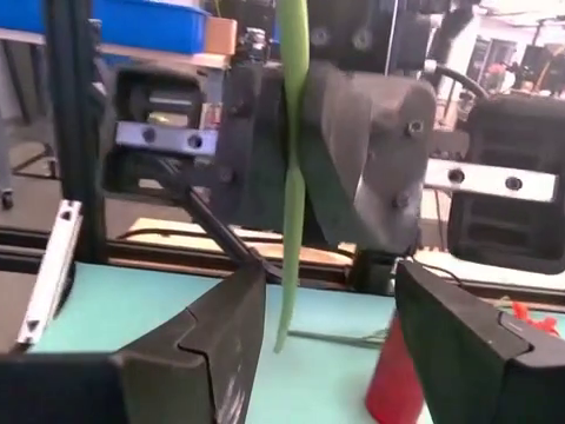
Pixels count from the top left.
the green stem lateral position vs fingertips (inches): 0.4 left
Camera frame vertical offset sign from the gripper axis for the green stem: up
